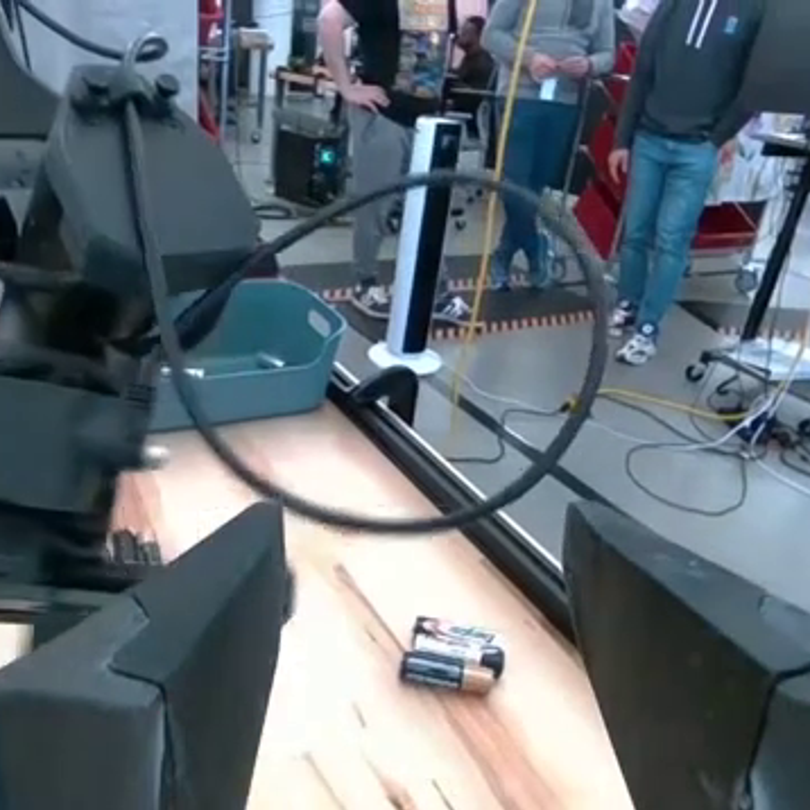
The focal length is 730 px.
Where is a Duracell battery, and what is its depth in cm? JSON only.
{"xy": [428, 668], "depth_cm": 38.7}
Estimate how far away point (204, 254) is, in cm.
21.9
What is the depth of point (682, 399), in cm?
293.5
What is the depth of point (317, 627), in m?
0.417
